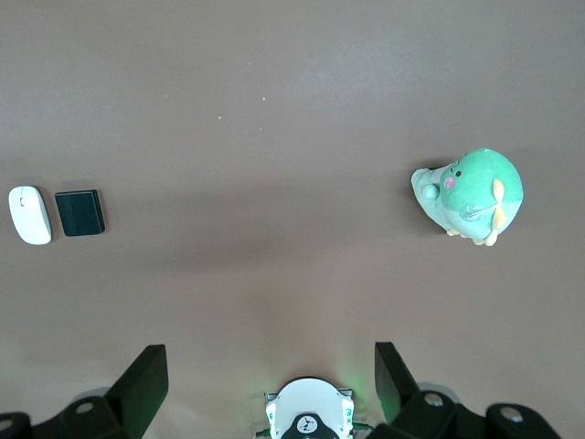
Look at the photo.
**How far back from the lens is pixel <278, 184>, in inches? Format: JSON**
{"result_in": 25.1}

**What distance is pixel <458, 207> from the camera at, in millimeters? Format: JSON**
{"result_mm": 478}

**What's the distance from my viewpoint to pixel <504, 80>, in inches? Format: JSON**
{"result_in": 22.7}

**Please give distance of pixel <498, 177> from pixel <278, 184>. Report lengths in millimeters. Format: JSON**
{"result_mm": 347}

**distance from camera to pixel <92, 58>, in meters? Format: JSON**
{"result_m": 0.591}

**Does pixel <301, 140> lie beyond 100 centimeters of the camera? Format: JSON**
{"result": false}

